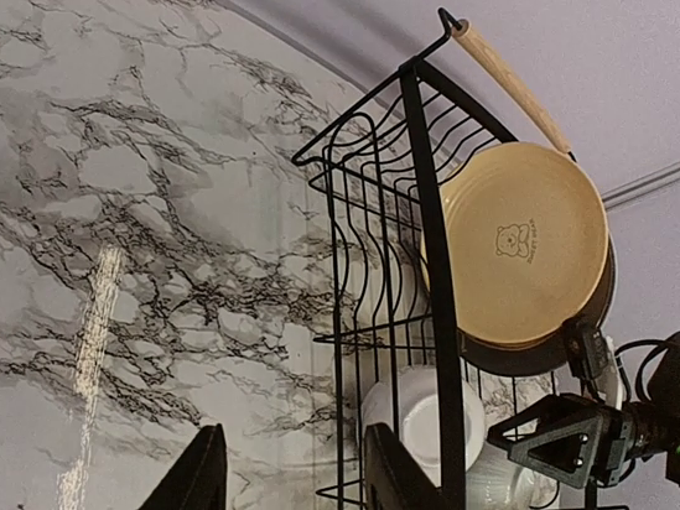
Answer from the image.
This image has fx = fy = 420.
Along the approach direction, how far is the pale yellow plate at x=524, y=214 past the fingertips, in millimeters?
270 millimeters
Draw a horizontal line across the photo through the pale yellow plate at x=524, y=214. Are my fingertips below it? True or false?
true
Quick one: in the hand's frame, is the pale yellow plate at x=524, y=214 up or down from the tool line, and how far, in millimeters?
down 49 millimeters
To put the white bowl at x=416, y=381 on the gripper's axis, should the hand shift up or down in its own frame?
down
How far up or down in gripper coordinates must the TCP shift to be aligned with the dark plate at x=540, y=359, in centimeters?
down 17.4 centimeters
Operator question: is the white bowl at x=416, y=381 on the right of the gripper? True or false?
true
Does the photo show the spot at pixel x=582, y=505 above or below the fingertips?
below
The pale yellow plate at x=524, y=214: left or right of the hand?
right
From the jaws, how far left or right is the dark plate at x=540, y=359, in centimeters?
right 24.3 centimeters
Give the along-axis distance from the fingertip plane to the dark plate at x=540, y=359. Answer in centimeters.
20.2 centimeters
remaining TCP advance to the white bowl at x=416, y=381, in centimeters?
17.7 centimeters
